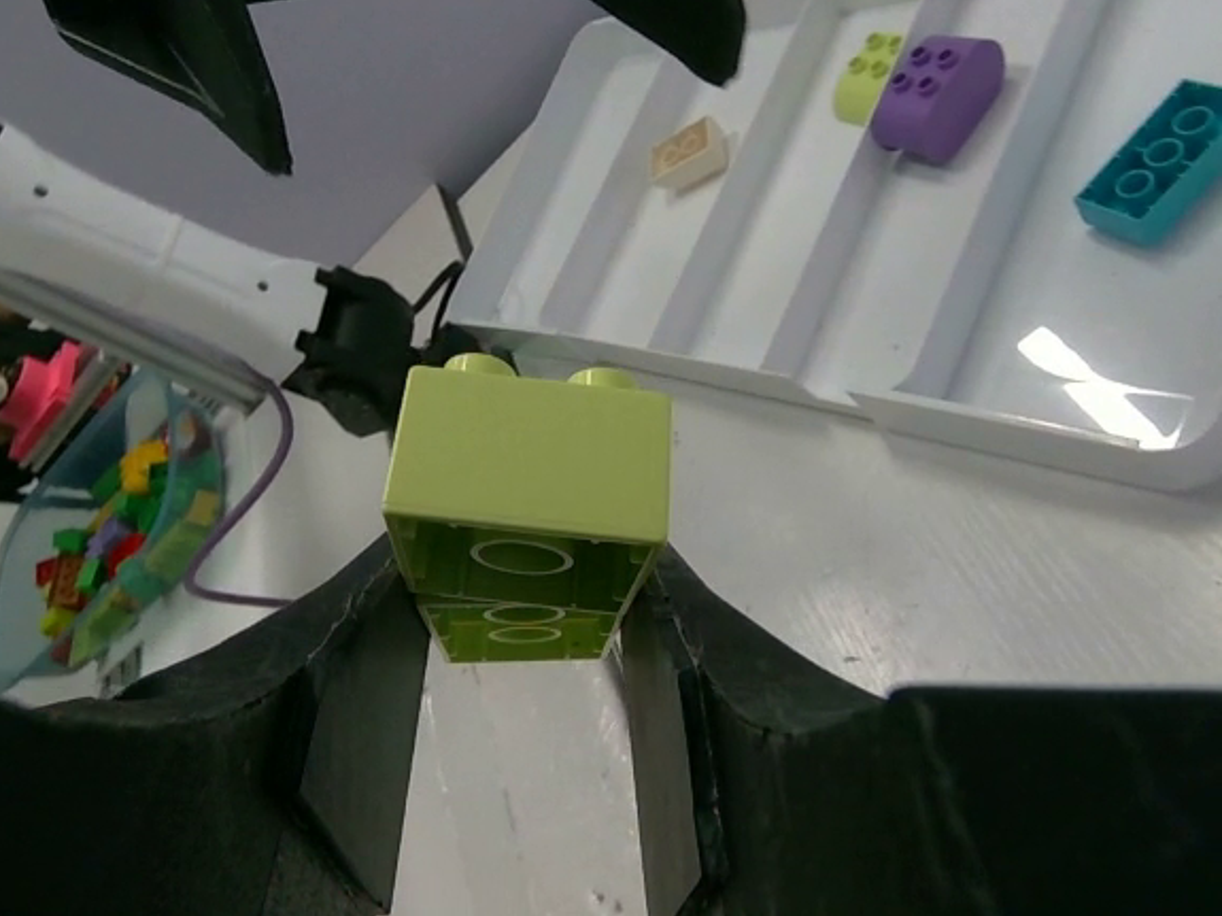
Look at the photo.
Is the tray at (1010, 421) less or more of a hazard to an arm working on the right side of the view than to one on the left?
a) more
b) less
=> a) more
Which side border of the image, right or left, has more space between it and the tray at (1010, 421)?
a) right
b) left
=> b) left
